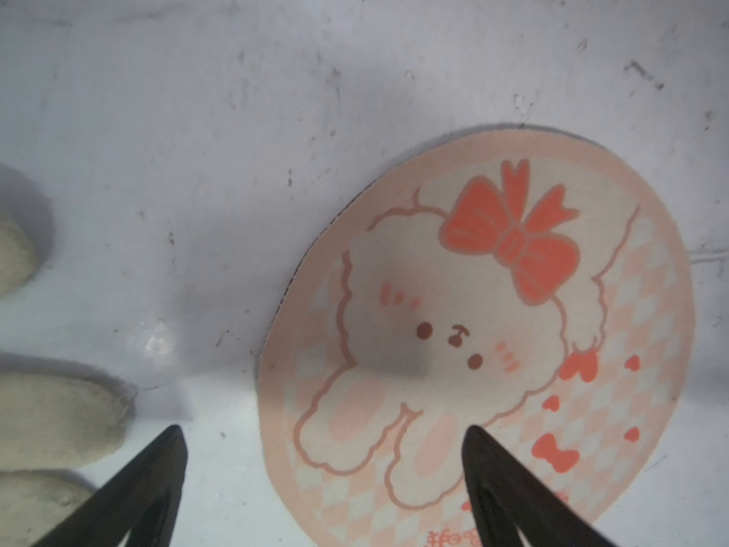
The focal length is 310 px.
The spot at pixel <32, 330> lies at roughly 78 mm from the camera.
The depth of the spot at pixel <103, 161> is 75 mm.
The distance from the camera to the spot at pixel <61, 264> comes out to 77 mm.
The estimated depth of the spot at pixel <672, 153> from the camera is 123 mm.
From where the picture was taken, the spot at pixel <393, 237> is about 102 mm away.
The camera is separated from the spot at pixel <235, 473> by 105 mm.
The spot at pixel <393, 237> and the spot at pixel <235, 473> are 95 mm apart.
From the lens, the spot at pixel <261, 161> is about 87 mm away.
